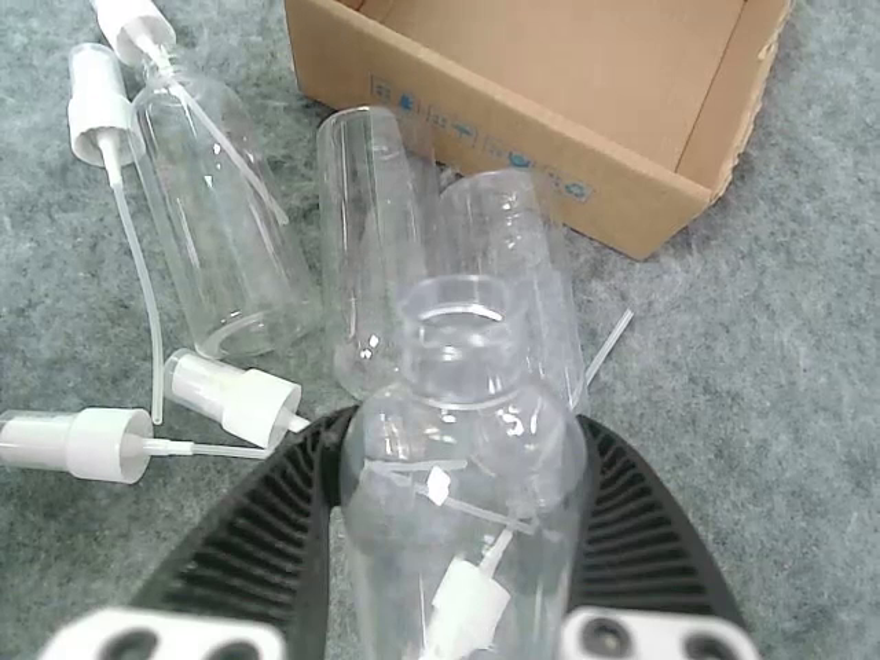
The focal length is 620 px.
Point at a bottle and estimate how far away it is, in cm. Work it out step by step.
Pixel: (462, 477)
Edges: (341, 467), (585, 467)
Apparent span = 585 − 341 = 244 px
Physical span ≈ 4.6 cm
Depth = focal length × physical span ÷ apparent span = 620 × 4.6 ÷ 244 = 11.7 cm
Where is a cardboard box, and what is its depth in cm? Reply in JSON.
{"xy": [627, 99], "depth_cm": 27.0}
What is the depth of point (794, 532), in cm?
22.2
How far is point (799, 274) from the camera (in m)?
0.25
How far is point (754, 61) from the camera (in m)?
0.23
